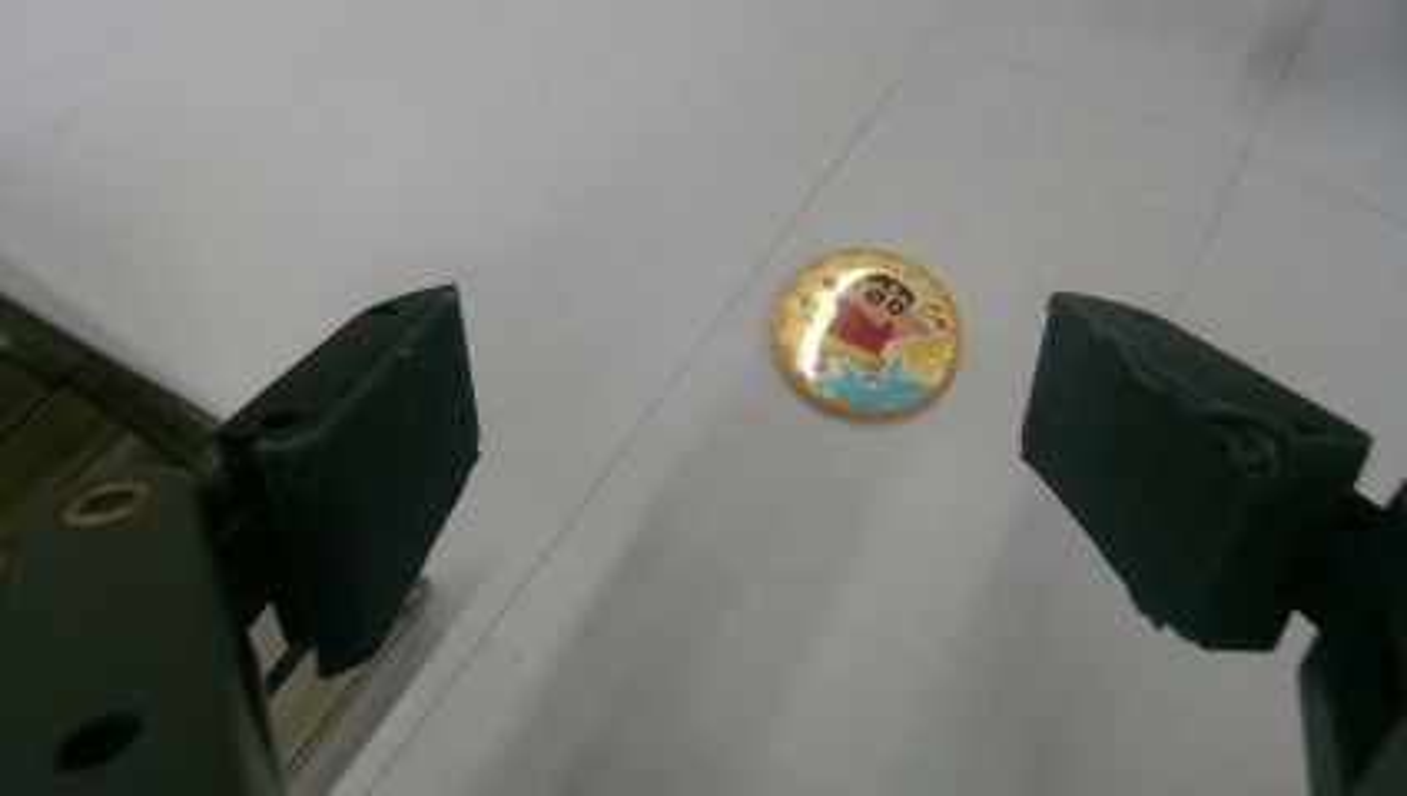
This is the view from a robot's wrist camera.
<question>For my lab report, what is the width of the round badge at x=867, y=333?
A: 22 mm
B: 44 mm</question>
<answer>B</answer>
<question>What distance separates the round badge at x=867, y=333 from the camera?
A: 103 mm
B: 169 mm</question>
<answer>B</answer>
